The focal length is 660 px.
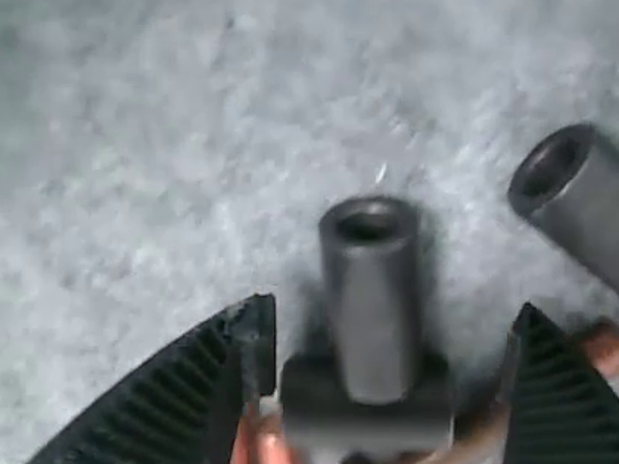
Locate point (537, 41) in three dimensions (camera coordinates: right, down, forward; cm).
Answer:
(3.8, -3.1, 10.8)

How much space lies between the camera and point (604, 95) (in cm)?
11.1

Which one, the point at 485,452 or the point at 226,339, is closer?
the point at 226,339

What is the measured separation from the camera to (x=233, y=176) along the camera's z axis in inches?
4.96

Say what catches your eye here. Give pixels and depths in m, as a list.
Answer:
- dark sleeve (369,277): 0.114 m

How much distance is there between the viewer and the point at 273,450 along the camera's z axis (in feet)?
0.49

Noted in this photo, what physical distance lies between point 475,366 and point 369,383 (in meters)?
0.03

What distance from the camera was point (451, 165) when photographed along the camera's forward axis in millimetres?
120

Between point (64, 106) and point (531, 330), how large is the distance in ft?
0.30

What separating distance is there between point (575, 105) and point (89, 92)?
0.282 feet

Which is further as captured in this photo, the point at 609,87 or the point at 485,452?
the point at 485,452

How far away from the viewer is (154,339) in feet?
0.49

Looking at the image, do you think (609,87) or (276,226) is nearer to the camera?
(609,87)

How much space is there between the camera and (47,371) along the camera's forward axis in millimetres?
156

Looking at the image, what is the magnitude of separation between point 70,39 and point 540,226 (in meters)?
0.09

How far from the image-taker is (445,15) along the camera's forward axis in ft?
0.35

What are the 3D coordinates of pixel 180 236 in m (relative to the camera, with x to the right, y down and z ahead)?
(-0.026, 0.001, 0.134)

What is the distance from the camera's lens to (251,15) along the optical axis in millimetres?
111
